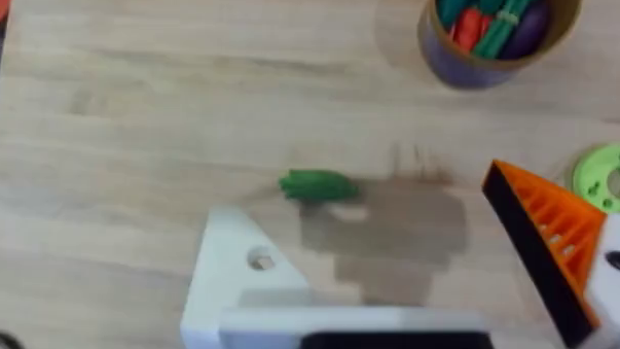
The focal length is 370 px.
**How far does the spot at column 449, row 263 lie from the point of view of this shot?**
43.8 cm.

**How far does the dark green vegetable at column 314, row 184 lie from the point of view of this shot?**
45.3 cm.

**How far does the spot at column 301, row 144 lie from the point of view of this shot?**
49.1 cm.

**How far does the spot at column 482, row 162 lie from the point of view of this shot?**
46.1 cm.

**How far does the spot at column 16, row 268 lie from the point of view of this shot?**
49.0 cm.

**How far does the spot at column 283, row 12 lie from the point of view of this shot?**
53.7 cm.

